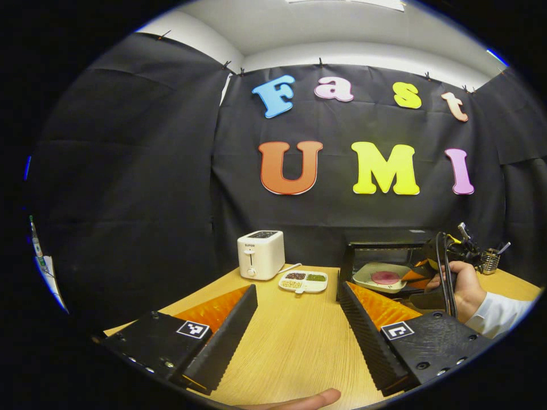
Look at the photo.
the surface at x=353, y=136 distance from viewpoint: 76.3 centimeters
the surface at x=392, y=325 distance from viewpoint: 5.6 centimeters
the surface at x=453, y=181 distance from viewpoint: 55.8 centimeters
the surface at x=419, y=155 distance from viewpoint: 65.0 centimeters
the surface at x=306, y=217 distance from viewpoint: 78.7 centimeters
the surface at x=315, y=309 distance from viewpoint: 37.1 centimeters
